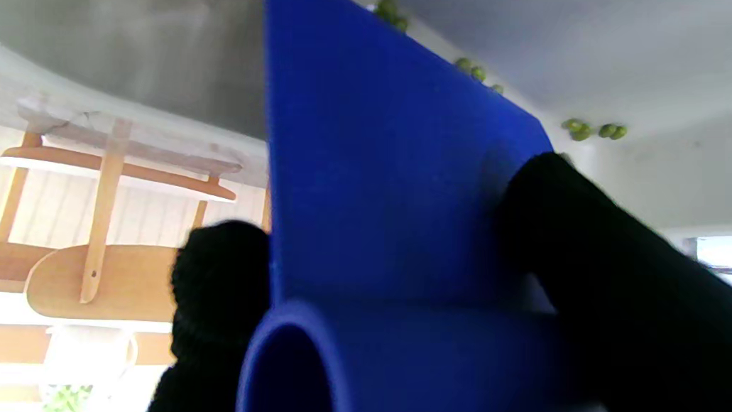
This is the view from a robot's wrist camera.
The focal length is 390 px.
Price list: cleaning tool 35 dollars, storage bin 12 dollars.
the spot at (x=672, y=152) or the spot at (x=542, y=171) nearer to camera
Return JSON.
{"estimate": "spot at (x=542, y=171)"}

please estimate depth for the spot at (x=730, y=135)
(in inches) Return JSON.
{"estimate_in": 4.9}

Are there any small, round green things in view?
Yes, several small round green things are near the top and right.

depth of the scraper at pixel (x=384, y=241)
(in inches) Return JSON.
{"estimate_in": 2.7}

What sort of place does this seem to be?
It looks like a bright indoor room with wooden furniture and a pale wall.

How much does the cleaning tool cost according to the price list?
The cleaning tool costs 35 dollars.

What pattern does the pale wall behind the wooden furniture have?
Thin parallel lines, like paneling

